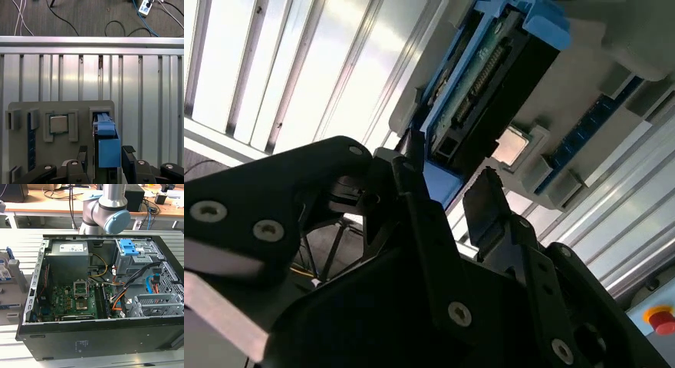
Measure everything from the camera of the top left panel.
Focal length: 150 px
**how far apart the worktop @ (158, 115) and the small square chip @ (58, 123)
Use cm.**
about 19.7 cm

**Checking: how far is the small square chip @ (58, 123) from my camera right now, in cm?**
about 28.6 cm

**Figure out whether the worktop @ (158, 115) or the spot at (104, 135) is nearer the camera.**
the spot at (104, 135)

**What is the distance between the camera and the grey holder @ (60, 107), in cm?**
about 29.6 cm

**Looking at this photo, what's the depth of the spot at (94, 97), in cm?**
about 30.3 cm

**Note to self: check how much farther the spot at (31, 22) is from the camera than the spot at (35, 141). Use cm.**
about 89.1 cm

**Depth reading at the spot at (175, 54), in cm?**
about 30.3 cm

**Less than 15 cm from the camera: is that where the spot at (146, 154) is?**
no

